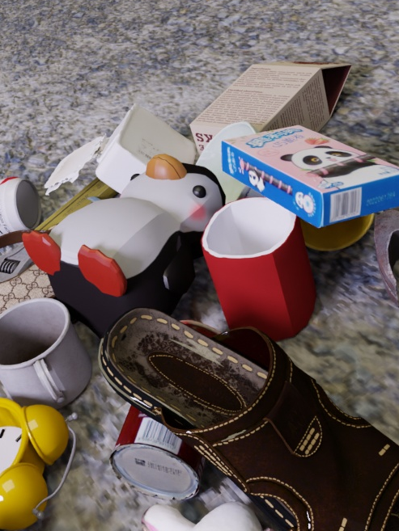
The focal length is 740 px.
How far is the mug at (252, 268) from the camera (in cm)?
65.9
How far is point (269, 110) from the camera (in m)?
0.853
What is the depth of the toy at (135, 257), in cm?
69.2
